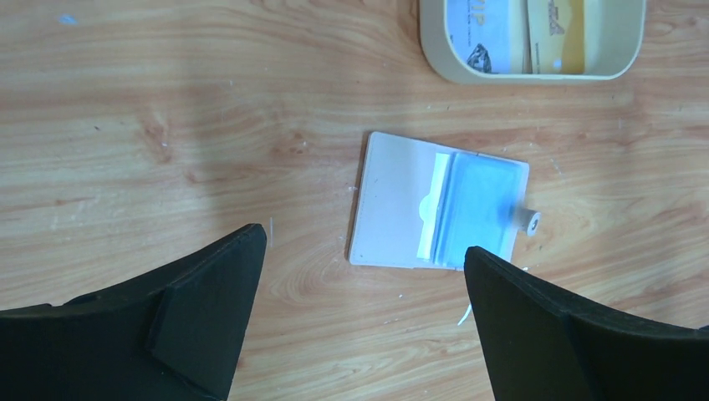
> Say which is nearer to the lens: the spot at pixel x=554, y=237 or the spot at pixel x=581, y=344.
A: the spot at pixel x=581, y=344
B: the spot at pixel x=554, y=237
A
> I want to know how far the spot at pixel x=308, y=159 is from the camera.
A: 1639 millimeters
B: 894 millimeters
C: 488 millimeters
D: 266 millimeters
D
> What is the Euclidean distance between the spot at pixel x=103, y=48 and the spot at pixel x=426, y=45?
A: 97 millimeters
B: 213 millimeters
B
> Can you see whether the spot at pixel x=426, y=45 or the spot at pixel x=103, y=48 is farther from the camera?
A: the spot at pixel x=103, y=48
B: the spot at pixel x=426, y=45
B
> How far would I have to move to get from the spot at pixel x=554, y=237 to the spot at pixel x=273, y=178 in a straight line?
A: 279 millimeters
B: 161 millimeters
A
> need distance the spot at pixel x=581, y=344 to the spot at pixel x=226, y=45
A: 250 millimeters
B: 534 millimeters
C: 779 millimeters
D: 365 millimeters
A
